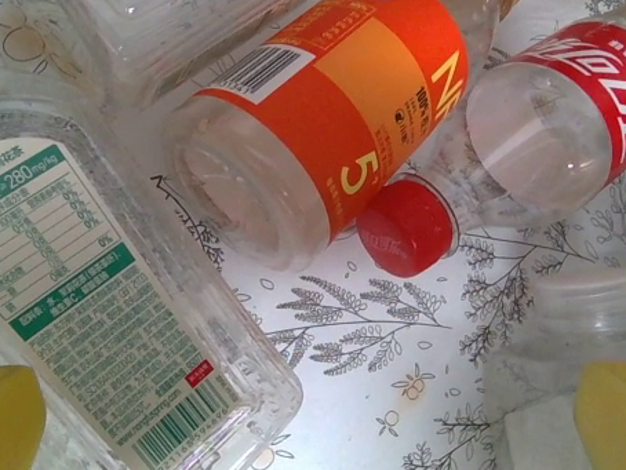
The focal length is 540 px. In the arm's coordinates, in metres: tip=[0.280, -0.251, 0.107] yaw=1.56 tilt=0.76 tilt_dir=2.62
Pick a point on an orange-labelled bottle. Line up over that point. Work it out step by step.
Orange-labelled bottle: pixel (335, 123)
Spot straight below the gripper: (249, 368)
Offset right in the picture ≈ 0.021 m
Offset up in the picture ≈ 0.059 m
Picture right, in the arm's axes = (cos(yaw), sin(yaw)) = (cos(1.56), sin(1.56)) = (0.011, 1.000)
Picture up, in the arm's axes = (-sin(yaw), cos(yaw)) = (-1.000, 0.011)
Move = offset right * picture right + offset up * picture up = 0.021 * (0.011, 1.000) + 0.059 * (-1.000, 0.011) = (-0.059, 0.022) m
New position = tip + move = (0.280, -0.251) + (-0.059, 0.022) = (0.221, -0.229) m
Distance to move = sqrt((-0.059)^2 + 0.022^2) = 0.063 m
Already lined up (within 0.02 m)? 0.063 >= 0.02, so no
